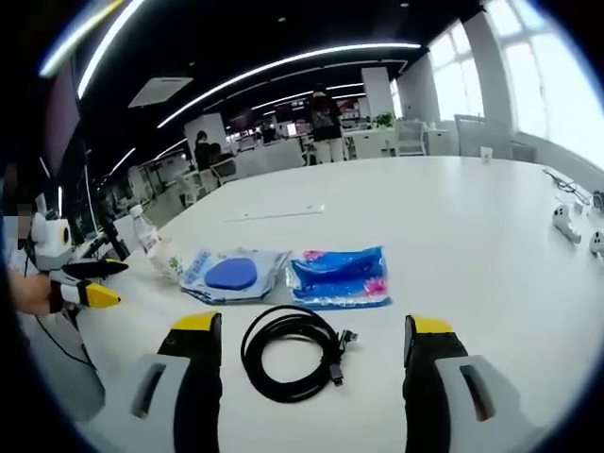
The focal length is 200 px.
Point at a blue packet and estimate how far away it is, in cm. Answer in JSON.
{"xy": [326, 280], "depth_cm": 26.5}
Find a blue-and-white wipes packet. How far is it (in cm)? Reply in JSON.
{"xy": [269, 263], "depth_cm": 32.6}
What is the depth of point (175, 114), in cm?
341.3
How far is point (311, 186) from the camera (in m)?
0.70
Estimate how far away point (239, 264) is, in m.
0.34
